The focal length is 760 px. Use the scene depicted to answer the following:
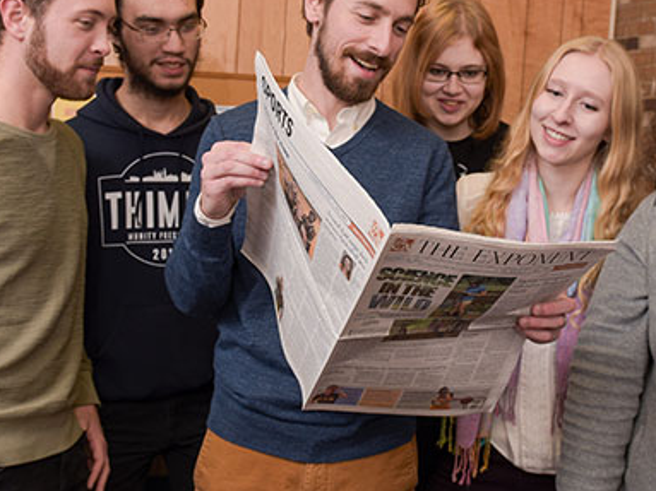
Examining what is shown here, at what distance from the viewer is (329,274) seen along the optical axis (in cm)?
110

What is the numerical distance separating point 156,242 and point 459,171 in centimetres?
86

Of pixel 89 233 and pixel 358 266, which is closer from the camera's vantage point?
pixel 358 266

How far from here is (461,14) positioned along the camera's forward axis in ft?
7.15

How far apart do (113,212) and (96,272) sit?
15 cm

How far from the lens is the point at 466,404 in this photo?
4.47ft

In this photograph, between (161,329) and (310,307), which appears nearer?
(310,307)

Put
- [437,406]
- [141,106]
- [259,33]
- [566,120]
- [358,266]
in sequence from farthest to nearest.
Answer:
[259,33]
[141,106]
[566,120]
[437,406]
[358,266]

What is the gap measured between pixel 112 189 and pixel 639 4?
3.10 m

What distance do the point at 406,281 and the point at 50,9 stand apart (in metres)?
0.93

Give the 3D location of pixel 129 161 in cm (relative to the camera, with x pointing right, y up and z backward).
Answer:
(-49, 21, -194)

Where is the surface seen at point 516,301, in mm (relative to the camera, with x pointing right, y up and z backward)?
(300, -90, -1194)

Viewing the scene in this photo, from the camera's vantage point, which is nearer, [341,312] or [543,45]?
[341,312]

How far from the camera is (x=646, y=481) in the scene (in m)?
1.27

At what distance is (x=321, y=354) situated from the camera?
1.16 metres

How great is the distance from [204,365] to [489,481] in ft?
2.52

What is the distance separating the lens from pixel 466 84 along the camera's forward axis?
218cm

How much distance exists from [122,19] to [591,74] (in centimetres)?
120

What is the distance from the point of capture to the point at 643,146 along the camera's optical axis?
170cm

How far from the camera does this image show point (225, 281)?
1.42 m

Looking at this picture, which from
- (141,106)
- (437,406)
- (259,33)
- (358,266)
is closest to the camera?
(358,266)

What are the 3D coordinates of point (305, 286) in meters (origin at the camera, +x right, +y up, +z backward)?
(-0.03, -0.06, -1.19)

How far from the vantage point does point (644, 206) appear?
1344 millimetres
